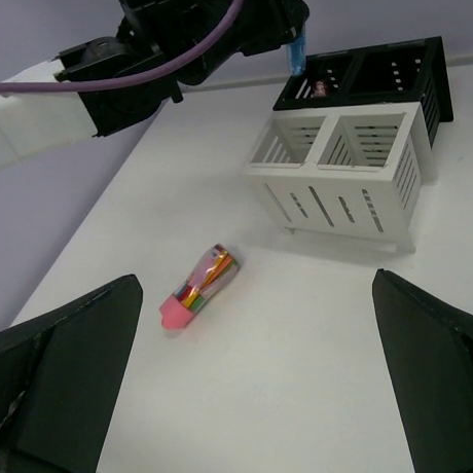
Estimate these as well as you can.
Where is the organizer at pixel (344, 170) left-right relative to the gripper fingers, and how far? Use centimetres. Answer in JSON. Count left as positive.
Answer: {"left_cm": -8.0}
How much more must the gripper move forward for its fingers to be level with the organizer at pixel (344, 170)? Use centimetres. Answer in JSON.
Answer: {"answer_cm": 22.2}
